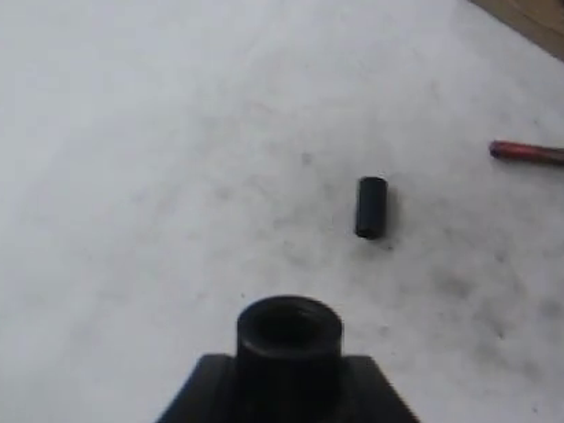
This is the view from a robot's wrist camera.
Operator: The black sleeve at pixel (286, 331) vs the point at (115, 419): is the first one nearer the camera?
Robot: yes
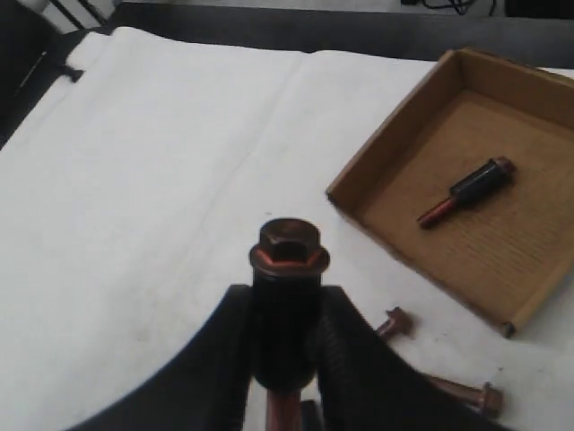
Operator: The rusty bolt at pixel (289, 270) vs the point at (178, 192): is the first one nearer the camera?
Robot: yes
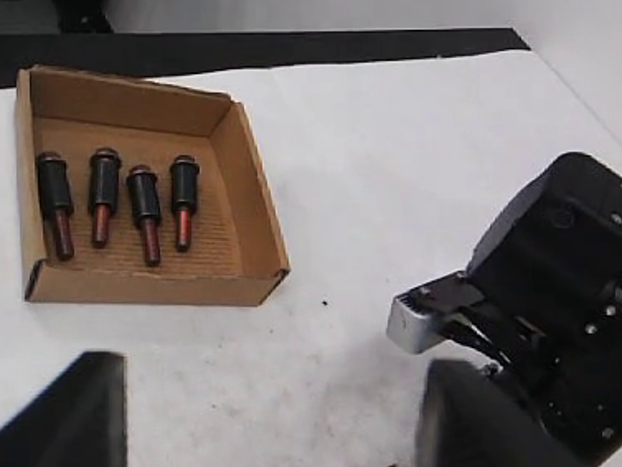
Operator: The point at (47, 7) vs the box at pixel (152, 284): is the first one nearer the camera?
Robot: no
